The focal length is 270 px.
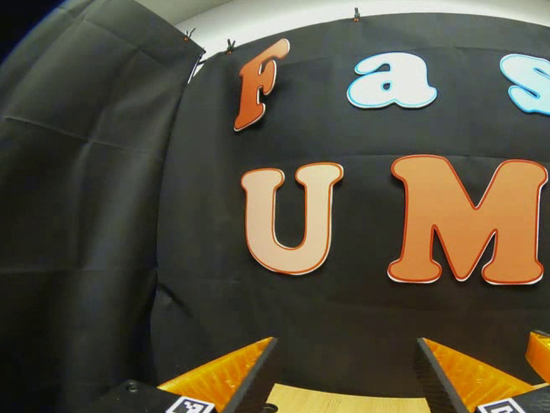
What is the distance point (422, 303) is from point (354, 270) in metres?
0.188

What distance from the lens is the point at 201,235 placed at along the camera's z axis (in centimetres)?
84.8

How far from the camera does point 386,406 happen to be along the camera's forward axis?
0.496 metres

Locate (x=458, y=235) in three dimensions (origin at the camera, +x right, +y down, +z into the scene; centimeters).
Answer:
(39.6, 6.8, 48.5)

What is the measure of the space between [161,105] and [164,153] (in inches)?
10.16

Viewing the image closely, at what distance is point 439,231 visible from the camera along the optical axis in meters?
0.504

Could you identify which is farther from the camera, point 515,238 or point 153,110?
point 153,110

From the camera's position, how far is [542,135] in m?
0.405

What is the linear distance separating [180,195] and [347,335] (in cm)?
72.5

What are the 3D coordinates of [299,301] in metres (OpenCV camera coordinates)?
(0.054, 0.277, 0.657)

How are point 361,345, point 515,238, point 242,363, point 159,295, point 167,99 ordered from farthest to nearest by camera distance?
point 167,99, point 159,295, point 361,345, point 515,238, point 242,363

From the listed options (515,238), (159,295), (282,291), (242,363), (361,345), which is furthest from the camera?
(159,295)

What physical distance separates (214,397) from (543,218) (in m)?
0.713

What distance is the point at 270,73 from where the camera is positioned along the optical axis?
869 millimetres

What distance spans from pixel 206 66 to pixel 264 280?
43.23 inches

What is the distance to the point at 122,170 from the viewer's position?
33.38 inches

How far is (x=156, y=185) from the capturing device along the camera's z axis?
95.8cm

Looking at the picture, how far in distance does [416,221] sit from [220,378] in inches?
21.93

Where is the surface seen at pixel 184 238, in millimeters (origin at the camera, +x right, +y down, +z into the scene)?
(-313, 115, 873)

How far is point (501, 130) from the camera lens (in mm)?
469

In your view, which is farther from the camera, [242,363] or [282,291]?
[282,291]

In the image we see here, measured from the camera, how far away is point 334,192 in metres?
0.650

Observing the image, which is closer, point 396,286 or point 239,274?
point 396,286
